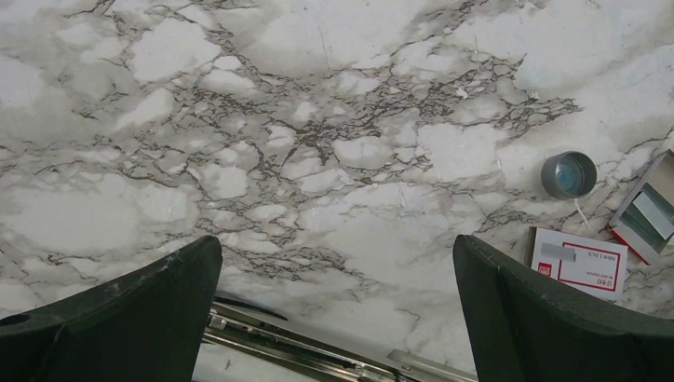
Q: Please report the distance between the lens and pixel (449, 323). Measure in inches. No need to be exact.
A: 11in
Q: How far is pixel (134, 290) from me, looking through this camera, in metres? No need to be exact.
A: 0.09m
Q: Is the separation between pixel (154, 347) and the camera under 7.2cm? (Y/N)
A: N
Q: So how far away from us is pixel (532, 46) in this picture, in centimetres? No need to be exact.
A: 29cm
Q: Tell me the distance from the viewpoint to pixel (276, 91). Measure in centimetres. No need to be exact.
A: 28cm
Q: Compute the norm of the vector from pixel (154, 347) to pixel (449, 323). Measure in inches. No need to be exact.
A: 8in
